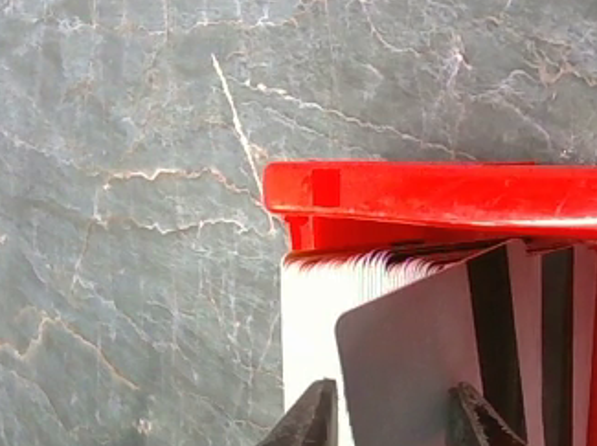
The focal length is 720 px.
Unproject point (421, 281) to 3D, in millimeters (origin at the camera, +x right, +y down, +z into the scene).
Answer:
(23, 11, 132)

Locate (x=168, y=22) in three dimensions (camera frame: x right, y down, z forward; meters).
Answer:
(-0.048, -0.074, 0.290)

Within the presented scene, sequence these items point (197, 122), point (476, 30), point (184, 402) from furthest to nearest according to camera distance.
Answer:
point (184, 402) > point (197, 122) > point (476, 30)

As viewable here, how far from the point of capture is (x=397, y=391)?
13.0 cm

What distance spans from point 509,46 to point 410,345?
0.326ft

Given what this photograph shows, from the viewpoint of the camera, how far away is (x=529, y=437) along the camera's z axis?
15.7 centimetres

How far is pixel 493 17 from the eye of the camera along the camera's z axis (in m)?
0.196

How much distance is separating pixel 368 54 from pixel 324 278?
3.47 inches

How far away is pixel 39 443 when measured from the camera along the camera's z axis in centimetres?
39.6

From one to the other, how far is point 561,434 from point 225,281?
0.490ft

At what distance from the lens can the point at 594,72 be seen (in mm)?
177

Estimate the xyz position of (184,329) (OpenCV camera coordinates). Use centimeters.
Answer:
(-4.6, 4.4, 29.9)

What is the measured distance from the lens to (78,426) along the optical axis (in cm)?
36.6

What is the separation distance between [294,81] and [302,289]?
0.320 feet

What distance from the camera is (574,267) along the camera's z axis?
164mm

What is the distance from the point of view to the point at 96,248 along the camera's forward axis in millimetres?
338

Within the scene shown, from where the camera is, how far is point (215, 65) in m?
0.273

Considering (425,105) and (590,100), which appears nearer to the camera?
(590,100)

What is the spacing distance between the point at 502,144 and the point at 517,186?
0.087 m

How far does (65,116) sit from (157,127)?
0.066m

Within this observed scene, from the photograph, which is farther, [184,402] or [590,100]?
[184,402]

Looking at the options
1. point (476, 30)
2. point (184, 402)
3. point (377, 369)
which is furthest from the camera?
point (184, 402)

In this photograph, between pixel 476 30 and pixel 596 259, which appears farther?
pixel 476 30
